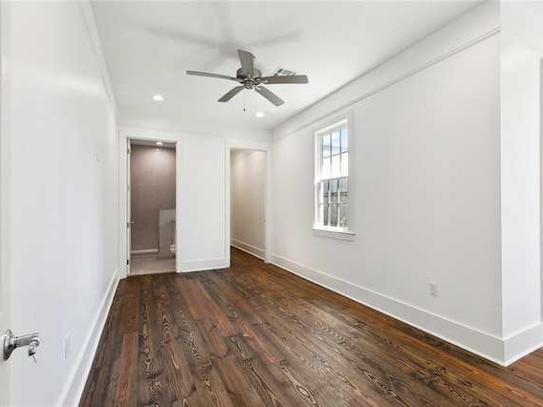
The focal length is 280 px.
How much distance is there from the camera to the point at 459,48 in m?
2.35

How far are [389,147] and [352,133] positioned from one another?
0.65 metres

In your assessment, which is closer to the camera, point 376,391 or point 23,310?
point 23,310

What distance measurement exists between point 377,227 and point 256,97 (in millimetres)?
2516

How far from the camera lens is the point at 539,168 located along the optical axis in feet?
7.58

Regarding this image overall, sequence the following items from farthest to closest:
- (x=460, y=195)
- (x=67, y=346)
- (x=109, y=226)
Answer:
(x=109, y=226), (x=460, y=195), (x=67, y=346)

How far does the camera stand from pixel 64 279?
1.63 m

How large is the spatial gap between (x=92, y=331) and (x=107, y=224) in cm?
164

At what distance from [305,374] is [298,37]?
2913 millimetres

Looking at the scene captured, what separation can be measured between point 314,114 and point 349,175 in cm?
134

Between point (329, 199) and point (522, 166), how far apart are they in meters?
2.29

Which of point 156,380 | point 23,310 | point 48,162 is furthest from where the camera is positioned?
point 156,380

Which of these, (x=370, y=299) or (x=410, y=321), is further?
(x=370, y=299)

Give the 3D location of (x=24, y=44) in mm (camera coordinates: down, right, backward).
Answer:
(-614, -950, -1102)

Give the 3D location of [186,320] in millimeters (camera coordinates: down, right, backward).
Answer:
(1236, -888, -2960)

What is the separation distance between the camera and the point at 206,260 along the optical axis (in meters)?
5.19

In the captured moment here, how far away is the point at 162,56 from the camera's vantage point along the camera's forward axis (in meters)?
3.04

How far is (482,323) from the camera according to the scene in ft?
7.20

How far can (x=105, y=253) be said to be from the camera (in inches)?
132

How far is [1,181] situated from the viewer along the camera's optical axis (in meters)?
0.66

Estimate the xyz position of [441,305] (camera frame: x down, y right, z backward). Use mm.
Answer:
(936, 1564, -2494)

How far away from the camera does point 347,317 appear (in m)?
2.98

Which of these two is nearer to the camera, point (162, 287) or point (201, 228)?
point (162, 287)
